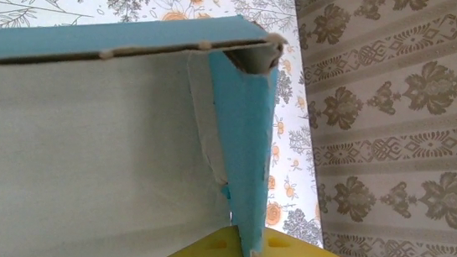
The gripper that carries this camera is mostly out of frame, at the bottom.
<question>how far left-right is the paper box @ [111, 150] relative to the hand
A rough figure will do.</question>
<answer>left: 0.05 m</answer>
<question>Would moving the gripper 0.02 m in its pointing direction leave it still before the paper box? Yes or no?</question>
<answer>yes</answer>
